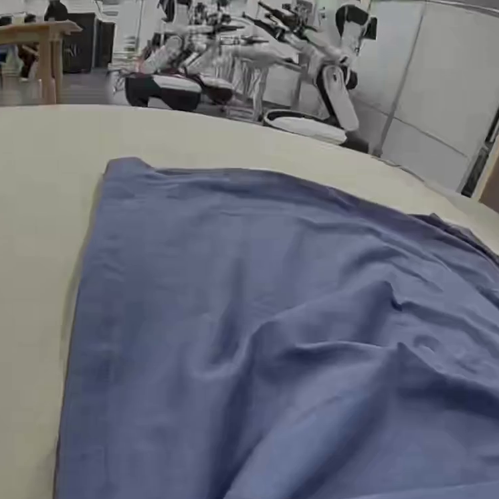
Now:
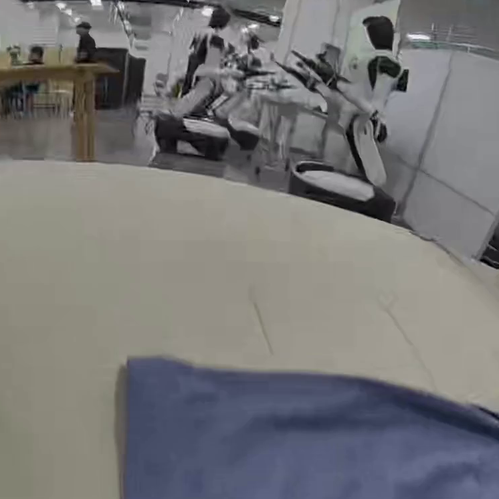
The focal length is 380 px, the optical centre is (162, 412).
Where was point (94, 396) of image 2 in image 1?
[55, 229]
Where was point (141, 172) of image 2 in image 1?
[107, 108]
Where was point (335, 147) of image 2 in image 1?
[309, 100]
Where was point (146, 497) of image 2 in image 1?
[97, 280]
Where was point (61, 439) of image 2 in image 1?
[24, 254]
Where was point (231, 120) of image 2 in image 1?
[202, 76]
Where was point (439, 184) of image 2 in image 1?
[414, 130]
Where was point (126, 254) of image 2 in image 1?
[89, 154]
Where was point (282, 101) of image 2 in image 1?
[253, 54]
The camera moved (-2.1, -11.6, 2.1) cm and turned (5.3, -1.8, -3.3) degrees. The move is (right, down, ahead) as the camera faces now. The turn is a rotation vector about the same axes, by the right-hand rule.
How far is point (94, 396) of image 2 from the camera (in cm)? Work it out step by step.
Match in image 1: (55, 229)
Lens distortion: too large to triangulate
Depth by eye ≈ 27.6 cm
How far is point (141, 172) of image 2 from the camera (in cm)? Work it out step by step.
Match in image 1: (107, 108)
Lens distortion: too large to triangulate
Depth by eye ≈ 77.0 cm
